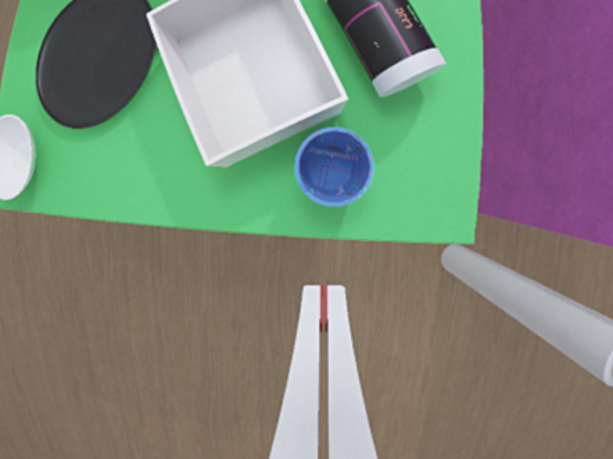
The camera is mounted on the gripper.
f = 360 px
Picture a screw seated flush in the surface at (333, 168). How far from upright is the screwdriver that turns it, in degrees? 0 degrees
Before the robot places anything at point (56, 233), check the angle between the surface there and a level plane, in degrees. 0 degrees
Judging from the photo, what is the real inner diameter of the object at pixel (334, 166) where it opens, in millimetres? 55 mm
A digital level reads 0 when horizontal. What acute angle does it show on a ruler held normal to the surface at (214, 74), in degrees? 90 degrees
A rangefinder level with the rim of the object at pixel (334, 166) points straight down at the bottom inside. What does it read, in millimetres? 58 mm
